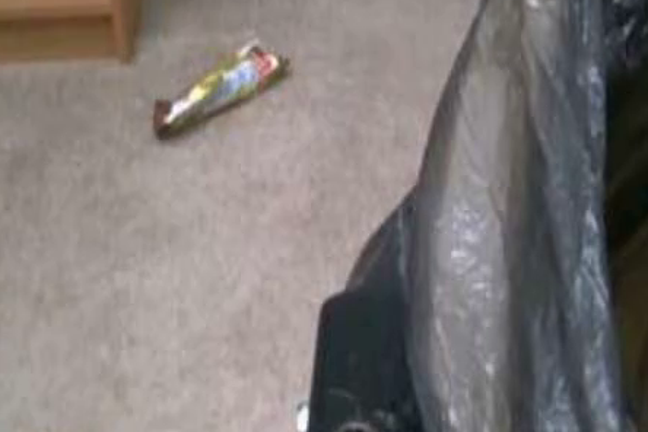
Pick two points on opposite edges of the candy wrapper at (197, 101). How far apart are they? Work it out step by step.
Real size ≈ 19.2 cm
Edges: (154, 127), (276, 55)
Size in pixels = √((276 - 154)² + (127 - 55)²) = 142 px
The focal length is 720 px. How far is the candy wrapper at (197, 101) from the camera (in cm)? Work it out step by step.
Depth = focal length × real size / size in pixels = 720 × 19.2 / 142 = 97.4 cm
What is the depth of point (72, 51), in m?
1.023
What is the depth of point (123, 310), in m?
0.744
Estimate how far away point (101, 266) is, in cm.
78.1
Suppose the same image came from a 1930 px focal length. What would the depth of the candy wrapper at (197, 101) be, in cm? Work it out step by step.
Depth = focal length × real size / size in pixels = 1930 × 19.2 / 142 = 261.0 cm
